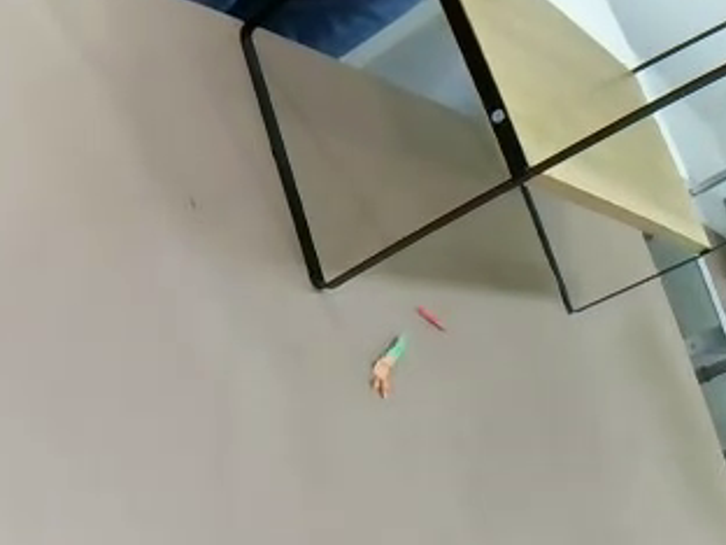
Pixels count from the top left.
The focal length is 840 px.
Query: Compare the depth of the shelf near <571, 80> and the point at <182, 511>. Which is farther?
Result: the shelf near <571, 80>
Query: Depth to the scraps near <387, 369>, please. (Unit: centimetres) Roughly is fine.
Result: 60 cm
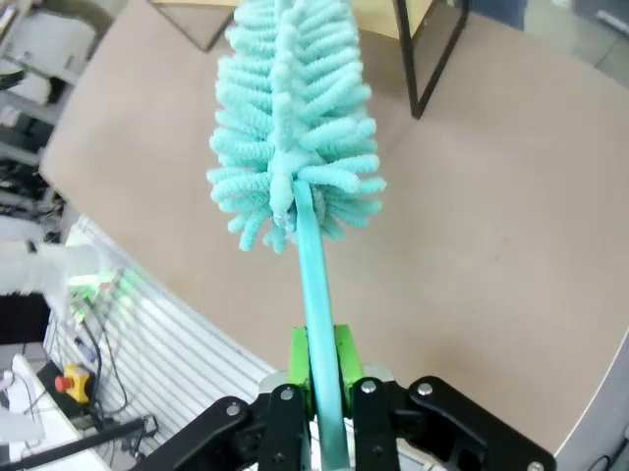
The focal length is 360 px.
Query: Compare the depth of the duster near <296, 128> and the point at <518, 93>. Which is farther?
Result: the point at <518, 93>
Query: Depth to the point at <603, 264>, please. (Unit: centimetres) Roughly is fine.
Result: 30 cm
